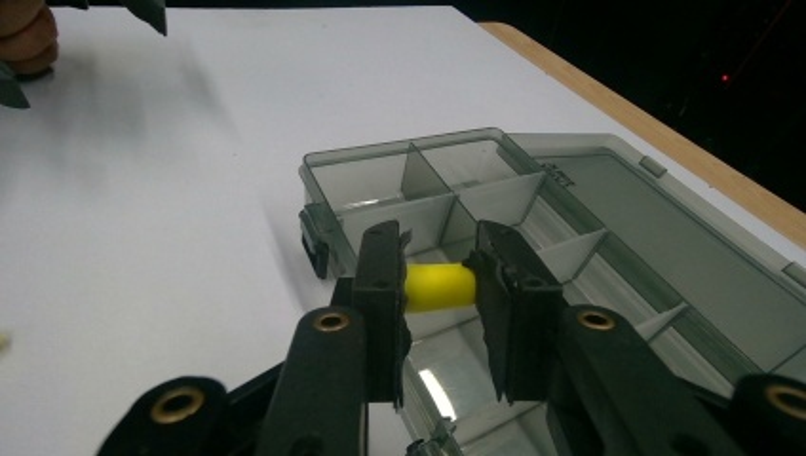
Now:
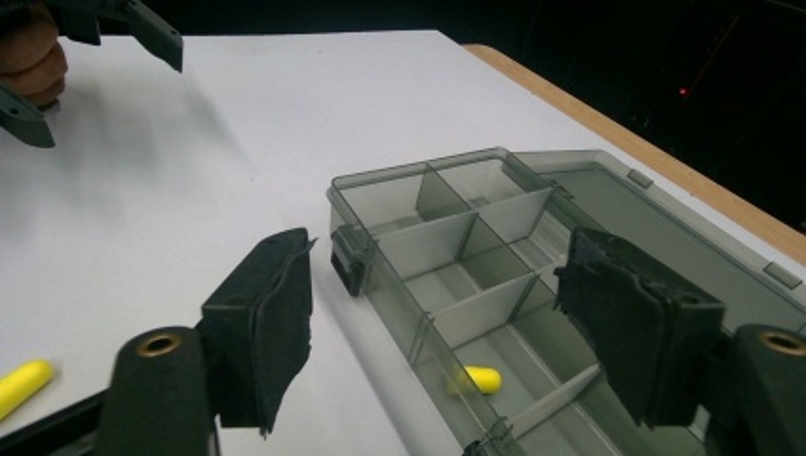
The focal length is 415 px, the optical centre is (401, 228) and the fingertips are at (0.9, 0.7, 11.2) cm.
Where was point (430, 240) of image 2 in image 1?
[405, 223]
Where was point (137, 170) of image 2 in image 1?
[124, 140]
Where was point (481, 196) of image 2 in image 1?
[475, 179]
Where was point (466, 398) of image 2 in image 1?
[415, 394]
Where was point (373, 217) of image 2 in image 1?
[355, 197]
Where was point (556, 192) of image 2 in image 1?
[549, 177]
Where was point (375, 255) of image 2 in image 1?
[338, 236]
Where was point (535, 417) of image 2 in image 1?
[491, 419]
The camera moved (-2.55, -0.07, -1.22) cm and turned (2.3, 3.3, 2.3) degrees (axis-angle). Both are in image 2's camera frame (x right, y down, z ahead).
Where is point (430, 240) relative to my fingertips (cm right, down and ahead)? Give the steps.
Match in image 1: (405, 223)
Lens distortion: small
Without the rotation = (405, 223) rotated by (-2.3, -3.3, -2.3) degrees = (381, 240)
Shift in x = 381 - 430 = -49 px
Pixels from centre = 381 - 401 = -20 px
Depth = (focal length × move right - pixels from centre × move ahead) / shift = (415 × (-2.55) - (-20) × (-1.22)) / (-49) = (-1058.25 - 24.4) / (-49) = -1082.65 / (-49) = 22.1 cm
Right of the camera = (x - centre x) × depth / focal length = (430 - 401) × 22.1 / 415 = 1.5 cm
Down from the camera = (y - centre y) × depth / focal length = (240 - 228) × 22.1 / 415 = 0.6 cm
Offset = (right, down, depth) - fingertips = (1.5, 0.6, 22.1) - (0.9, 0.7, 11.2) = (0.6, -0.1, 10.9) cm
Between the fingers? no
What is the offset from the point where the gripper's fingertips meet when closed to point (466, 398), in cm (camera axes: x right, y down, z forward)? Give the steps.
Match in image 1: (415, 394)
Lens distortion: small
Without the rotation = (415, 394) rotated by (-2.3, -3.3, -2.3) degrees = (398, 413)
Shift in x = 398 - 466 = -68 px
Pixels from centre = 398 - 401 = -3 px
Depth = (focal length × move right - pixels from centre × move ahead) / shift = (415 × (-2.55) - (-3) × (-1.22)) / (-68) = (-1058.25 - 3.66) / (-68) = -1061.91 / (-68) = 15.6 cm
Right of the camera = (x - centre x) × depth / focal length = (466 - 401) × 15.6 / 415 = 2.4 cm
Down from the camera = (y - centre y) × depth / focal length = (398 - 228) × 15.6 / 415 = 6.4 cm
Offset = (right, down, depth) - fingertips = (2.4, 6.4, 15.6) - (0.9, 0.7, 11.2) = (1.5, 5.7, 4.4) cm
Between the fingers? no
